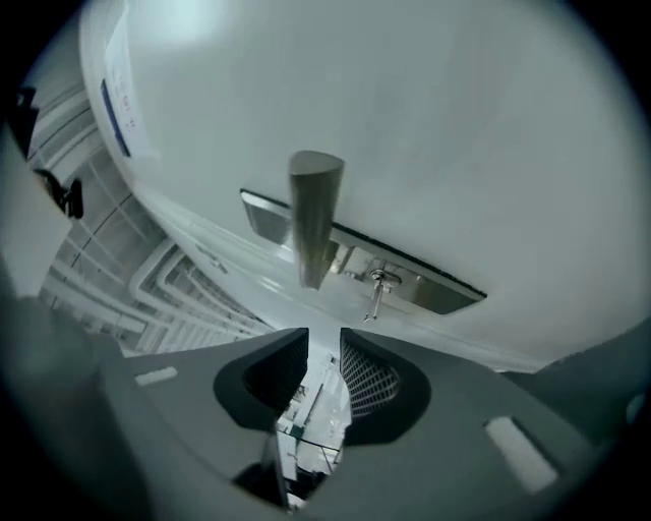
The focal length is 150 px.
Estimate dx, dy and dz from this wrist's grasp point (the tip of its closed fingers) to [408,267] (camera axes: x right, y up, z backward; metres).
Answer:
(0.096, 0.043, -0.047)

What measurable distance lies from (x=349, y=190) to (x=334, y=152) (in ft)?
0.11

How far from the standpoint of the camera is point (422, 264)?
0.15 meters

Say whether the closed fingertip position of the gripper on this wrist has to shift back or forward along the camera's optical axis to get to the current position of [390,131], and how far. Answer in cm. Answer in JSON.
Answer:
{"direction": "back", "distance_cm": 3.1}

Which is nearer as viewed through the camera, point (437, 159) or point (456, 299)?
point (437, 159)

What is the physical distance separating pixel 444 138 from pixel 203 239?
484mm

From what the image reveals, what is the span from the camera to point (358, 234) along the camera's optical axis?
156 millimetres

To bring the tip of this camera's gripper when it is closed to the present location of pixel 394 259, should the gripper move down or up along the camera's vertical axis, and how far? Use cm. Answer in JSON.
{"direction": "up", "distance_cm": 5.1}

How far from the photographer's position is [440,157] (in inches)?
2.87

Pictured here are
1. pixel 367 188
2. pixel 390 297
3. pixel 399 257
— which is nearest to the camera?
pixel 367 188

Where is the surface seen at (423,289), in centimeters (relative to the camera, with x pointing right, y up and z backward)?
(11.9, -3.9, -16.7)

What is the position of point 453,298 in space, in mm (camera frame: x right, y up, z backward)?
(159, -51, -156)

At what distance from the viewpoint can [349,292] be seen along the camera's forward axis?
0.850 ft

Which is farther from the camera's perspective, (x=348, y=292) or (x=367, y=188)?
(x=348, y=292)

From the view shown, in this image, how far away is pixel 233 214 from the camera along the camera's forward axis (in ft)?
0.75

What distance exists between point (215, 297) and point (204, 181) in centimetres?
186.4

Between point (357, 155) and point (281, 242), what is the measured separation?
0.528 ft

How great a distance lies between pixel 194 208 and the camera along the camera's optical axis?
276mm

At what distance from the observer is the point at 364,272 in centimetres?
18.8

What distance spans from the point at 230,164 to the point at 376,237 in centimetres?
18.5

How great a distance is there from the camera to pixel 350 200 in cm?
13.1

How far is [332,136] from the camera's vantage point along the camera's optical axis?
93 mm

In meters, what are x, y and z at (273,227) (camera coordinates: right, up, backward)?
(-0.070, 0.040, -0.196)

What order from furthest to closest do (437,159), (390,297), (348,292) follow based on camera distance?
1. (348,292)
2. (390,297)
3. (437,159)

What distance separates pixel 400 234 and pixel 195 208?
0.40 meters

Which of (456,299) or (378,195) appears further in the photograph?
(456,299)

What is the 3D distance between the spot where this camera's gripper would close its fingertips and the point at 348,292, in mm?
160
